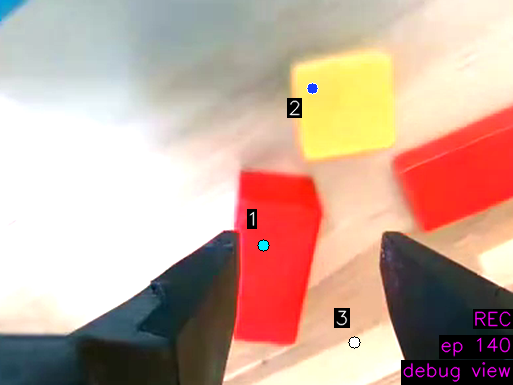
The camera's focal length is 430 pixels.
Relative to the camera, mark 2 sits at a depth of 5.0 inches.
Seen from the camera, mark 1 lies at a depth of 5.9 inches.
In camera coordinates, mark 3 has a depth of 8.1 inches.
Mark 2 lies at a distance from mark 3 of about 5.2 inches.
